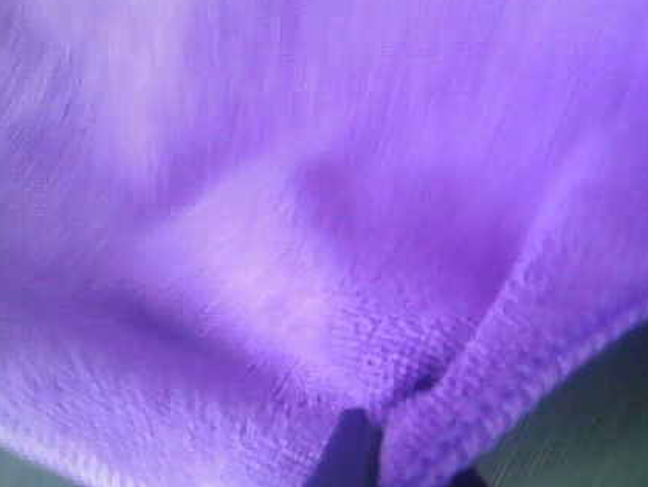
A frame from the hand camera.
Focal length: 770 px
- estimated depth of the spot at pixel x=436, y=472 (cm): 9.2
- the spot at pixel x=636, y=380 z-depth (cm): 17.2
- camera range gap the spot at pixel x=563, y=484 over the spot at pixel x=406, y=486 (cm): 9.1
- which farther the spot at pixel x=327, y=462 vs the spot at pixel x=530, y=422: spot at pixel x=530, y=422
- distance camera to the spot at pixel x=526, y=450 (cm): 18.6
